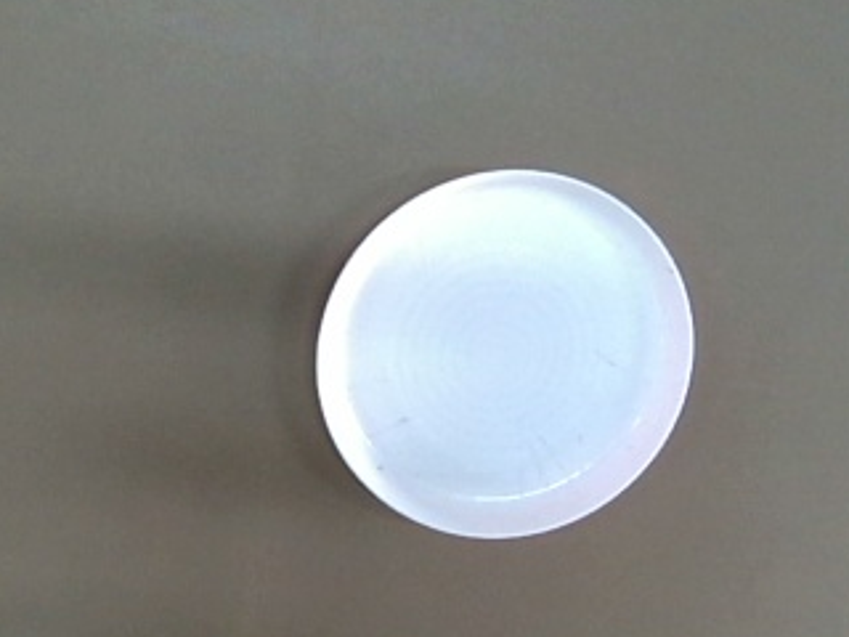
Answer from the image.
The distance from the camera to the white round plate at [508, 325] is 50.5cm.
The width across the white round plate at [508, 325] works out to 18.5cm.
